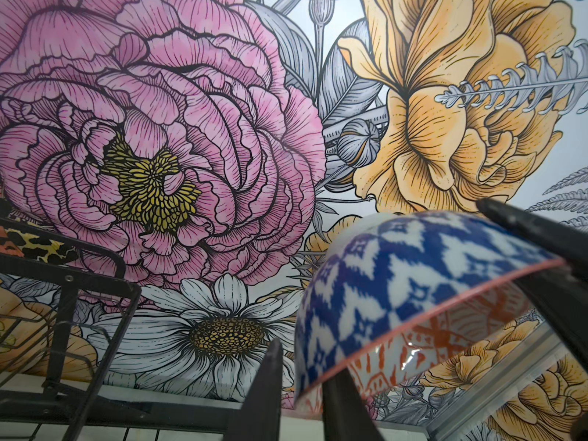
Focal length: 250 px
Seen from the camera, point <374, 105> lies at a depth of 26 cm.
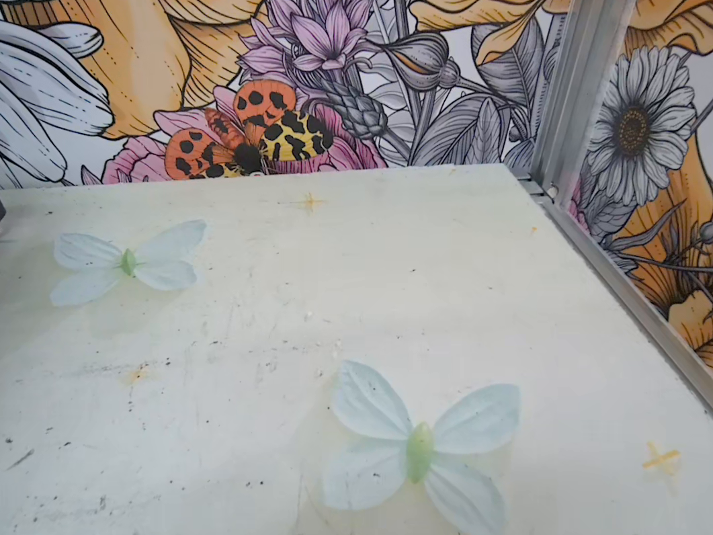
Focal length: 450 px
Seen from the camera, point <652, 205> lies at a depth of 37 cm.
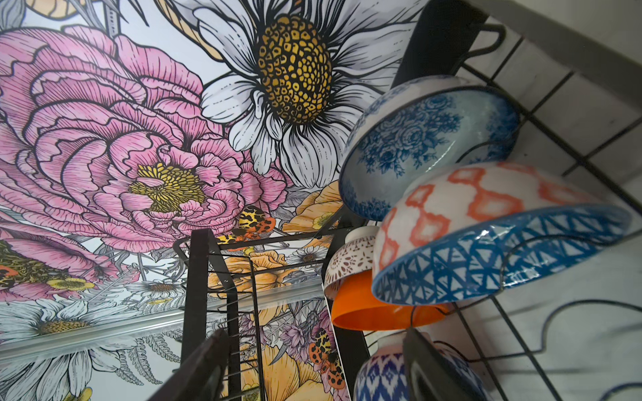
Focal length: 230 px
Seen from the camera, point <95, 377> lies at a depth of 54 cm.
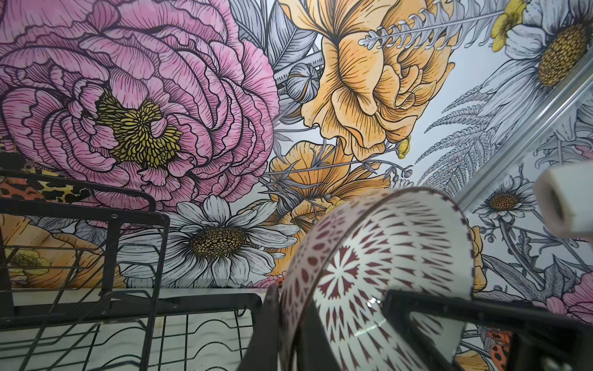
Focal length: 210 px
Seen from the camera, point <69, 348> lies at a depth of 29 cm.
